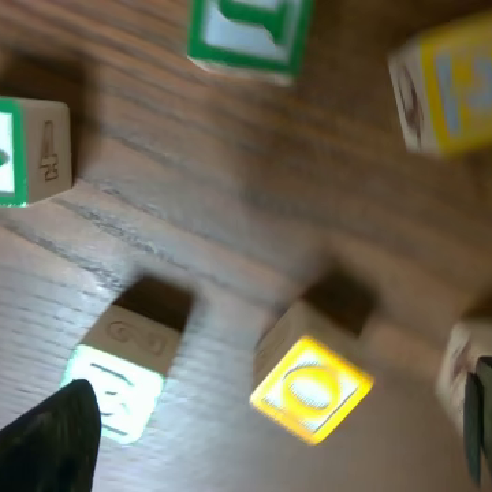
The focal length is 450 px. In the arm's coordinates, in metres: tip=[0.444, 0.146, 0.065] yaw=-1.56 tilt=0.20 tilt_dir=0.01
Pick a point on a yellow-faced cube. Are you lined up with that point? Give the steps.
Yellow-faced cube: at (312, 387)
Spot straight below the gripper: (271, 292)
Error right in the picture: about 0.014 m
Error up in the picture: about -0.021 m
Picture right, in the arm's axes = (cos(yaw), sin(yaw)) = (cos(-1.56), sin(-1.56)) = (0.011, -1.000)
Picture up, in the arm's axes = (-sin(yaw), cos(yaw)) = (1.000, 0.011)
Move = error right * picture right + error up * picture up = 0.014 * (0.011, -1.000) + (-0.021) * (1.000, 0.011) = (-0.021, -0.014) m
New position = tip + move = (0.444, 0.146) + (-0.021, -0.014) = (0.423, 0.132) m
Distance to move = sqrt((-0.021)^2 + (-0.014)^2) = 0.025 m
Lined up (within 0.02 m)? 0.025 >= 0.02, so no
